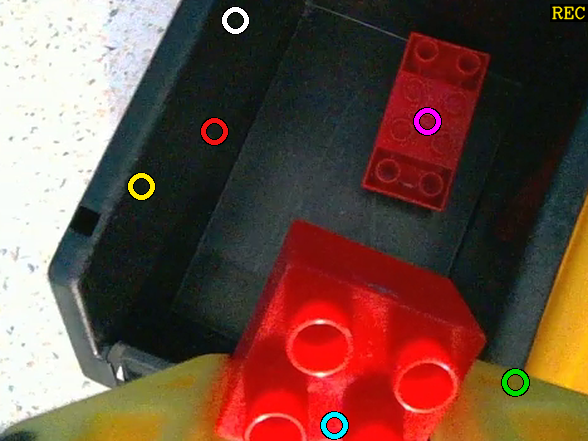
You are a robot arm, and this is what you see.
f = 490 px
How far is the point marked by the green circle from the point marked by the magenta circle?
About 4.8 inches.
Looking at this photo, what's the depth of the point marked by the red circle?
About 6.7 inches.
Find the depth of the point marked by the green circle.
About 3.0 inches.
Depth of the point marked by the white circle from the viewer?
About 5.9 inches.
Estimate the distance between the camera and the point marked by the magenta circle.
About 7.1 inches.
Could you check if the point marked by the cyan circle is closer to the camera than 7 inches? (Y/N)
Y.
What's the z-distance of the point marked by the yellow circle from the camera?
About 5.5 inches.
